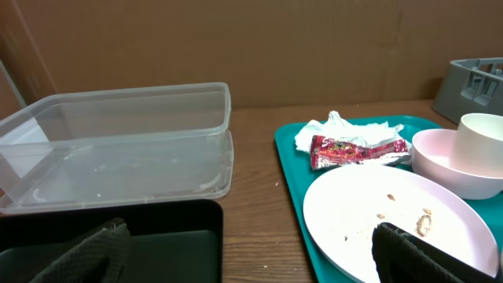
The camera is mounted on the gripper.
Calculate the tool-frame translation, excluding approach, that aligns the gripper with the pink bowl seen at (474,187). 26.0 centimetres to the right, 10.6 centimetres down
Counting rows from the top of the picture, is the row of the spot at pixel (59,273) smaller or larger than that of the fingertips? Larger
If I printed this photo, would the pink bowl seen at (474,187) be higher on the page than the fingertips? Yes
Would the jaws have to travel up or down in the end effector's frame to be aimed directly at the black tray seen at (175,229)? Down
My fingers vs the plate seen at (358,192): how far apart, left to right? 13.9 centimetres to the right
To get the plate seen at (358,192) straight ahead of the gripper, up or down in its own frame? Down
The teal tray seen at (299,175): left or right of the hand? Right
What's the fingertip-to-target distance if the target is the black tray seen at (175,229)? 23.5 centimetres
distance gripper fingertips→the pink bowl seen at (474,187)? 32.9 centimetres
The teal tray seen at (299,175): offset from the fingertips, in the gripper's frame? 6.9 centimetres to the right, 14.0 centimetres down, 25.0 centimetres forward
